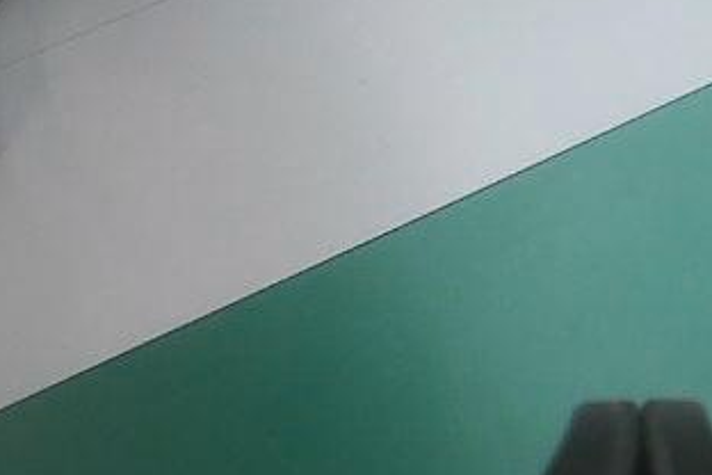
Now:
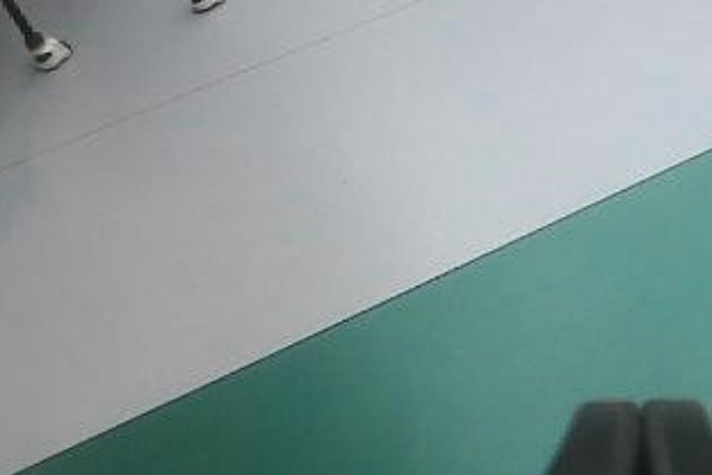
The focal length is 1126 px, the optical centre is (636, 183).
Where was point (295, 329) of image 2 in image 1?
[314, 231]
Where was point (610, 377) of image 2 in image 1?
[642, 312]
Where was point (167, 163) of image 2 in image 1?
[181, 57]
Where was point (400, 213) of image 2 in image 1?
[419, 113]
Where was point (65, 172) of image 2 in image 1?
[78, 65]
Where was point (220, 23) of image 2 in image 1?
out of view
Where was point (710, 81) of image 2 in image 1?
out of view
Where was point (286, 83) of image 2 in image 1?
out of view
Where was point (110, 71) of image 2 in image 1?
out of view
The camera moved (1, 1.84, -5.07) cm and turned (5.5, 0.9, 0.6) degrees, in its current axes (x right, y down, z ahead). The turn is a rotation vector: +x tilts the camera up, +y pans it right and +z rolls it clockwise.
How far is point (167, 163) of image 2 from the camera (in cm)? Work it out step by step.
Match in image 1: (181, 57)
Lens distortion: small
Corrected for the turn = (181, 57) rotated by (-5.5, -0.9, -0.6) degrees = (162, 170)
Parallax in y = 170 - 163 = 7 px, too small to triangulate
Estimated depth: about 225.4 cm
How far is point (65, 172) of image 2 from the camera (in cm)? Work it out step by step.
Match in image 1: (78, 65)
Lens distortion: small
Corrected for the turn = (78, 65) rotated by (-5.5, -0.9, -0.6) degrees = (58, 179)
Parallax in x = 58 - 65 = -7 px, too small to triangulate
Estimated depth: about 230.8 cm
